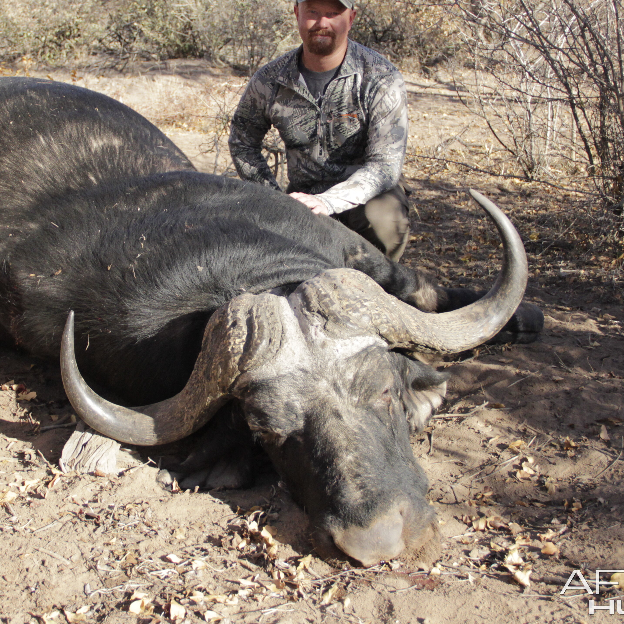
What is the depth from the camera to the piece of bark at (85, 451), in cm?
300.0
